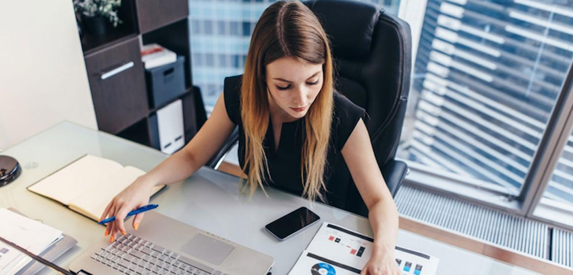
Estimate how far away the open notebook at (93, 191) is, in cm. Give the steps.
Opposite edges: (27, 189), (144, 172)
Actual span across the line of sight ≈ 31.9 cm
Span in the image = √((144 - 27)² + (189 - 172)²) = 118 px
Focal length ≈ 430 px
Distance from the camera = focal length · actual span / span in the image = 430 · 31.9 / 118 = 116.2 cm
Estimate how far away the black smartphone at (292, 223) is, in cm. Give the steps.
Opposite edges: (270, 234), (314, 212)
Actual span across the line of sight ≈ 11.9 cm
Span in the image = √((314 - 270)² + (234 - 212)²) = 49 px
Distance from the camera = focal length · actual span / span in the image = 430 · 11.9 / 49 = 104.4 cm
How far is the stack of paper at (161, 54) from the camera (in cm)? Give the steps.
Opposite edges: (141, 56), (177, 56)
Actual span across the line of sight ≈ 17.9 cm
Span in the image = 177 - 141 = 36 px
Distance from the camera = focal length · actual span / span in the image = 430 · 17.9 / 36 = 213.8 cm
